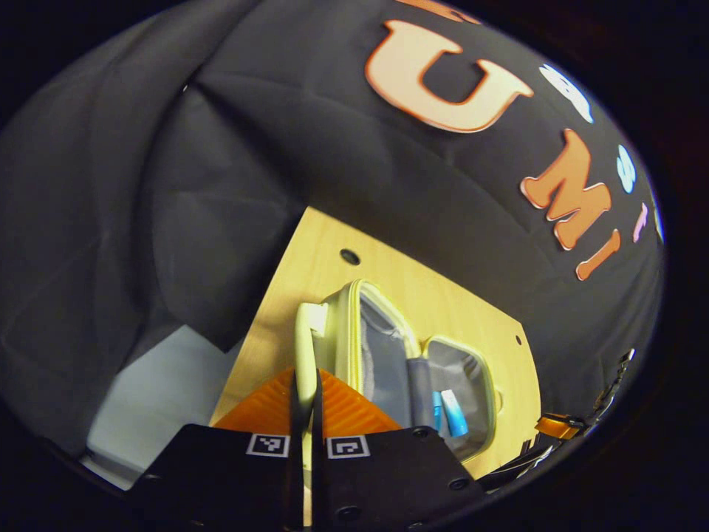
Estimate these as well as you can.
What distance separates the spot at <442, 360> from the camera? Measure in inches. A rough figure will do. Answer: ~17 inches
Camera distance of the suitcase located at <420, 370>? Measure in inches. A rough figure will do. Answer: ~14 inches
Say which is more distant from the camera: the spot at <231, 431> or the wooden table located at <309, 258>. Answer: the wooden table located at <309, 258>
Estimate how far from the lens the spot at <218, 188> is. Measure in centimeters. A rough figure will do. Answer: ~54 centimeters
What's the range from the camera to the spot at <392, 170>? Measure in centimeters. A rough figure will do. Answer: ~52 centimeters
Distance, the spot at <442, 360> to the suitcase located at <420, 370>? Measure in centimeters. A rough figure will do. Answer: ~12 centimeters
